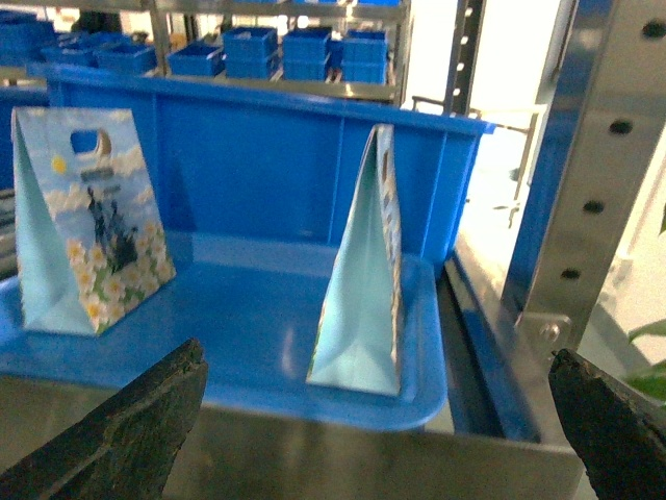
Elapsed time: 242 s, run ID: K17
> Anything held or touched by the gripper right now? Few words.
No, nothing
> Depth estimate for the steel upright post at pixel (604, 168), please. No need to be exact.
25cm
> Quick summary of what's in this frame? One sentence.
A blue tray with two patterned gift-style bags standing in it, with perforated metal posts and small blue bins behind.
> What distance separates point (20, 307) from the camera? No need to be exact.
30cm
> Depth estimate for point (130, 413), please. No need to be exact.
7cm
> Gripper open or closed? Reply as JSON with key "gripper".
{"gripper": "open"}
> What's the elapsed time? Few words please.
242 s
